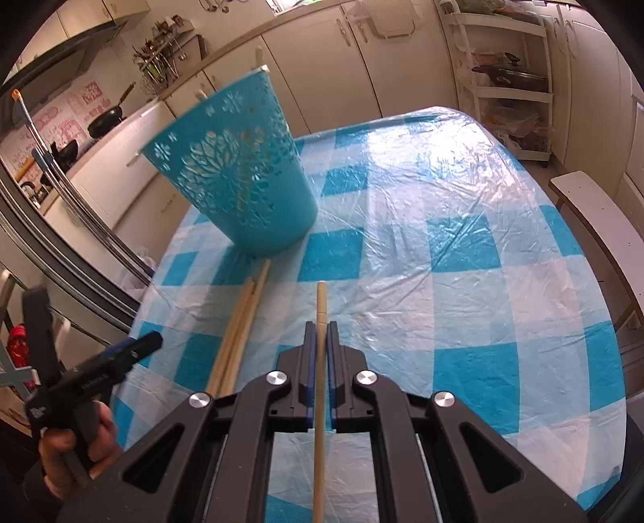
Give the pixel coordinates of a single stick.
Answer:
(321, 306)

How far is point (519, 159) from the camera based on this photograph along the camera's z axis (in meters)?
0.671

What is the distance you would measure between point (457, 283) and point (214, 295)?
8.87 inches

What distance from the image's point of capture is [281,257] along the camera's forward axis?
9.36 inches

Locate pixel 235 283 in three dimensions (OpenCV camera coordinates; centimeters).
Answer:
(-8.8, 1.4, 24.1)

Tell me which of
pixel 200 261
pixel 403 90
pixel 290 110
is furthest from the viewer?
pixel 290 110

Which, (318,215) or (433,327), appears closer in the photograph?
(433,327)

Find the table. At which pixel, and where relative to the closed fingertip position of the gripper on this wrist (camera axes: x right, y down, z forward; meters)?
(463,250), offset (0.107, -0.051, 0.038)

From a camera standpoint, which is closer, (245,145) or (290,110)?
(245,145)

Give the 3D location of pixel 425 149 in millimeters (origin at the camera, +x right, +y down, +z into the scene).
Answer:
(125, -145, 256)

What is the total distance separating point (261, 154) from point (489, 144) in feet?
0.847

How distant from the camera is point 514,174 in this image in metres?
0.180

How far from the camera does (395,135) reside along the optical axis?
296 mm

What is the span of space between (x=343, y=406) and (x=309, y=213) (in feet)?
0.646

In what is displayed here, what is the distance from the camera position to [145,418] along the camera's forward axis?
0.171 m

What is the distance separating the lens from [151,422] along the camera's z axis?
0.544 ft

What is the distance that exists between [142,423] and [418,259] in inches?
12.22

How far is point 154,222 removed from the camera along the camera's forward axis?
41.73 inches

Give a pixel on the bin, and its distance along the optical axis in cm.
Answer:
(242, 181), 17.6 cm

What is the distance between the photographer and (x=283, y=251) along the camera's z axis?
24.2cm
